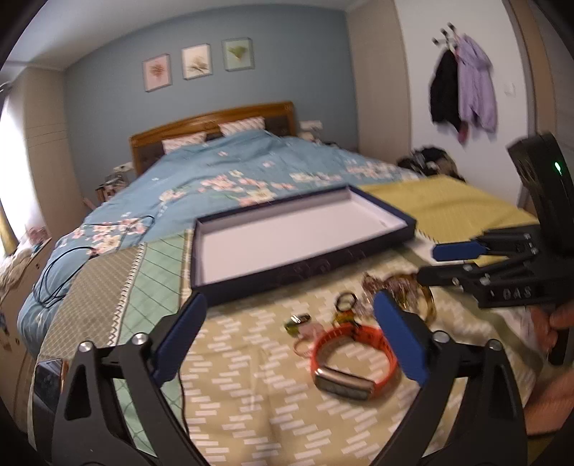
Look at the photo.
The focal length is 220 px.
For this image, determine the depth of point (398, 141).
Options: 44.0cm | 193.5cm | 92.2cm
193.5cm
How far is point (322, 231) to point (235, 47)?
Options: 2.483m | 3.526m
2.483m
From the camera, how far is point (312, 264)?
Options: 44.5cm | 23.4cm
23.4cm
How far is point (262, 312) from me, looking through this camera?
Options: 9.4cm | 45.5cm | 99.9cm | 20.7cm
20.7cm
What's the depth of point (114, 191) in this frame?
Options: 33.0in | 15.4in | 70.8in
70.8in
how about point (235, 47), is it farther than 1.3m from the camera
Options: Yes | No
Yes
